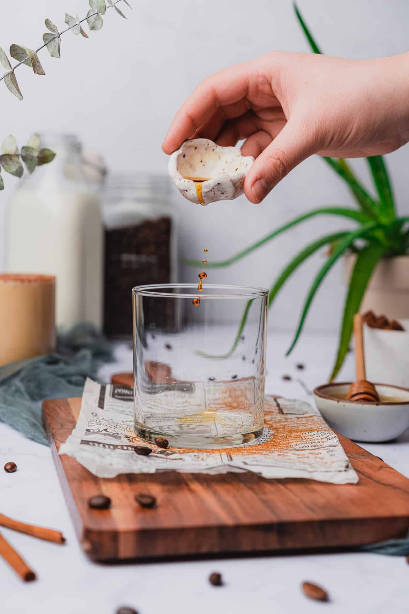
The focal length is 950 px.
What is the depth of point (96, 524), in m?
0.501
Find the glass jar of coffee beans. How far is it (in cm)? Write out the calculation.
Position in the image: (136, 245)
Endpoints: (126, 337), (145, 175)
Size in pixels = √((145 - 126)² + (337 - 175)²) = 163 px
Actual size ≈ 16.6 cm
Depth = focal length · actual size / size in pixels = 950 · 16.6 / 163 = 96.7 cm
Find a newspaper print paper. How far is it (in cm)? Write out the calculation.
Position in the image: (263, 455)
Endpoints: (72, 433), (344, 453)
Size in pixels = √((344 - 72)² + (453 - 433)²) = 273 px
Actual size ≈ 16.3 cm
Depth = focal length · actual size / size in pixels = 950 · 16.3 / 273 = 56.7 cm
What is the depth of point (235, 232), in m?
1.069
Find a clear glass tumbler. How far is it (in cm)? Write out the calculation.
Position in the image: (200, 363)
Endpoints: (195, 285), (201, 448)
Size in pixels = √((201 - 195)² + (448 - 285)²) = 163 px
Actual size ≈ 10.2 cm
Depth = focal length · actual size / size in pixels = 950 · 10.2 / 163 = 59.4 cm
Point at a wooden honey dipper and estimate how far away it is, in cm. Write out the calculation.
Position in the image: (361, 381)
Endpoints: (356, 313), (363, 401)
Size in pixels = √((363 - 356)² + (401 - 313)²) = 88 px
Actual size ≈ 6.0 cm
Depth = focal length · actual size / size in pixels = 950 · 6.0 / 88 = 64.8 cm
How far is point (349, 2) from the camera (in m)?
1.030
